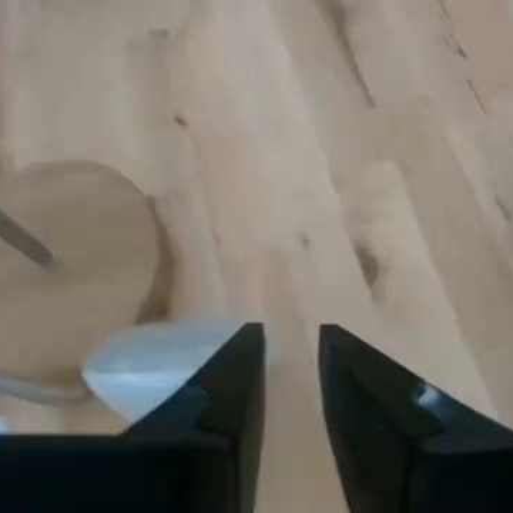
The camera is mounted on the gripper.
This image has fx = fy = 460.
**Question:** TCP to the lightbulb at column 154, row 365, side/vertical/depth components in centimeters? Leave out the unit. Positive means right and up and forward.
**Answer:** -5.2, -5.6, 7.2

